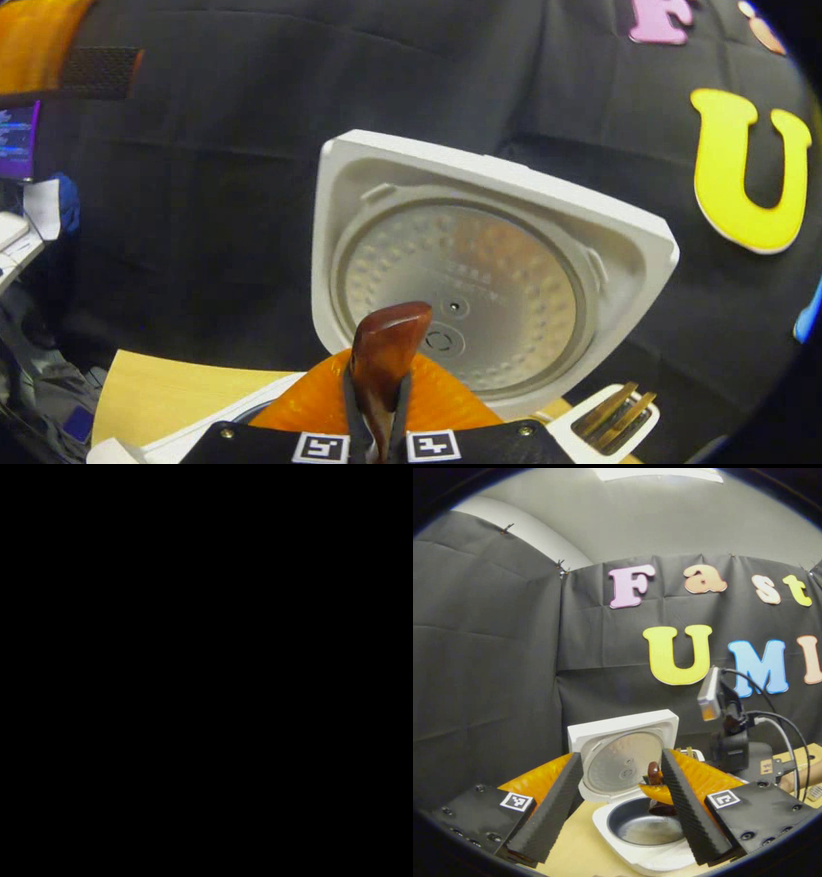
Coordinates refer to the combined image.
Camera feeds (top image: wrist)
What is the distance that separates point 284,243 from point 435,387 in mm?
883

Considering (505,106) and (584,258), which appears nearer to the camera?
(584,258)

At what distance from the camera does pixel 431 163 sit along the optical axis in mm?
149

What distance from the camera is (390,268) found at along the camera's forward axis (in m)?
0.205

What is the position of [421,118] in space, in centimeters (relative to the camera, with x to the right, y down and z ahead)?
(3.7, -37.5, 84.4)

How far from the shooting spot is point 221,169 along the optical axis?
70.8cm

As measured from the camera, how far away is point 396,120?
87.8 cm

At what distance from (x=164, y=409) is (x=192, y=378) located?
105 mm

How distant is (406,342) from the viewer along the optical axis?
0.103 meters

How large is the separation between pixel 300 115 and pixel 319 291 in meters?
0.715

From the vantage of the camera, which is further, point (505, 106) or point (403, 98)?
point (403, 98)

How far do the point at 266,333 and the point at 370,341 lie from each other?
42.19 inches

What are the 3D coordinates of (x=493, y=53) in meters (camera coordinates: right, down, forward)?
(0.252, -0.565, 0.712)

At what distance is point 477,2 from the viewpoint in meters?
0.720

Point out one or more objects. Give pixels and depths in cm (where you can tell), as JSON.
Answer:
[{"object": "holder", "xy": [613, 418]}, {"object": "table", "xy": [168, 393], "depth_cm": 36.8}]

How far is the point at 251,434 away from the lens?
60mm

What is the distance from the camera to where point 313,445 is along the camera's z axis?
0.200 feet

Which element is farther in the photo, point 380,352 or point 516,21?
point 516,21
